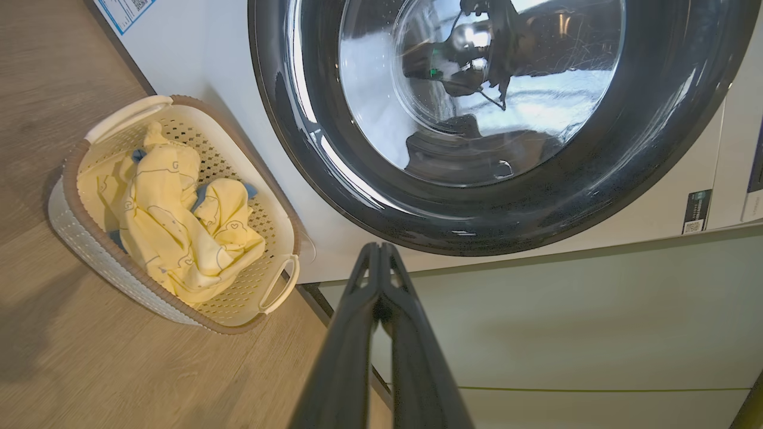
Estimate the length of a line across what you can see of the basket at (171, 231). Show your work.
Physical size ≈ 25.0 cm
Edges: (116, 286), (253, 150)
Apparent size = √((253 - 116)² + (286 - 150)²) = 193 px
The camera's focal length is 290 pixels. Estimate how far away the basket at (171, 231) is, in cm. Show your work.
Depth = focal length · physical size / apparent size = 290 · 25.0 / 193 = 37.6 cm
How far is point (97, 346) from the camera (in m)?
0.35
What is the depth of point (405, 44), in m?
0.35
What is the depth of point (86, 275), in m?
0.36
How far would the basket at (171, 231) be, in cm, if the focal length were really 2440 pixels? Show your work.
Depth = focal length · physical size / apparent size = 2440 · 25.0 / 193 = 316.1 cm
